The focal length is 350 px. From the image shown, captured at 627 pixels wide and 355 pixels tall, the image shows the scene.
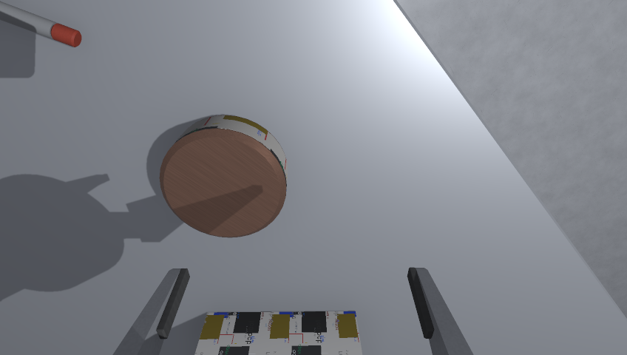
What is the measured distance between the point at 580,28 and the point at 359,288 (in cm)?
123.7

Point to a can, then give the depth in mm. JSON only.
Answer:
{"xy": [225, 177], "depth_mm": 227}

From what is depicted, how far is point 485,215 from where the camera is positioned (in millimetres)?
290

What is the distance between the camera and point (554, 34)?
109.2 centimetres

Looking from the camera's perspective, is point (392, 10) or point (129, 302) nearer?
point (392, 10)

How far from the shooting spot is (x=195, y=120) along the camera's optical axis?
0.245 m

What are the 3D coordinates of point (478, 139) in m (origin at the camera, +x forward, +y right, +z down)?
(0.257, 0.122, -0.028)

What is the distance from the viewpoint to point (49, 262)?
0.303 m

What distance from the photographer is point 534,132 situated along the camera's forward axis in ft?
4.094

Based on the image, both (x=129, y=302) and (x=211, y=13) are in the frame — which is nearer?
(x=211, y=13)

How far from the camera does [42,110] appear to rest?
9.41 inches

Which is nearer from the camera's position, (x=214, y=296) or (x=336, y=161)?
(x=336, y=161)

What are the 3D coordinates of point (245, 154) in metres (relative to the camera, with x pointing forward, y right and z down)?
(0.220, -0.043, -0.015)

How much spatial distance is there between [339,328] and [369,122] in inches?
7.67

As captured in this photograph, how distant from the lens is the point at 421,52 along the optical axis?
0.227 m

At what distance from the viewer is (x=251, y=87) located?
0.770 feet

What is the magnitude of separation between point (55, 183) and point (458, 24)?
3.737 feet

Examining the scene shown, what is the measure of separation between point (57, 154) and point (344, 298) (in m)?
0.267
